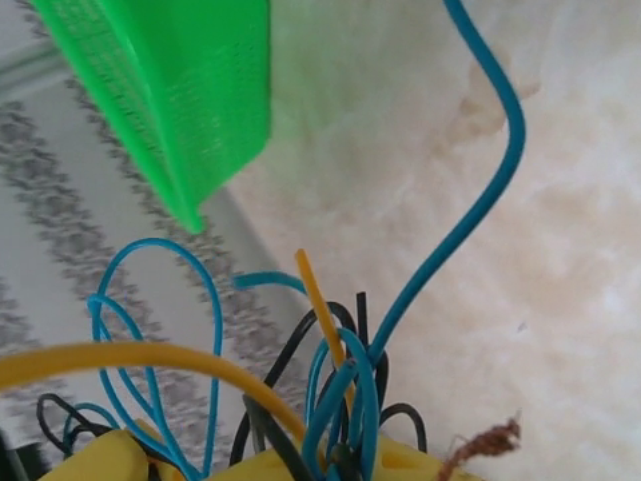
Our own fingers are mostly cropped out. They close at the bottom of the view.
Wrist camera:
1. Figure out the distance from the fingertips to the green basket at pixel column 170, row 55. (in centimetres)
roughly 24.0 centimeters
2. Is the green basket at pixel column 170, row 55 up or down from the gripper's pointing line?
up
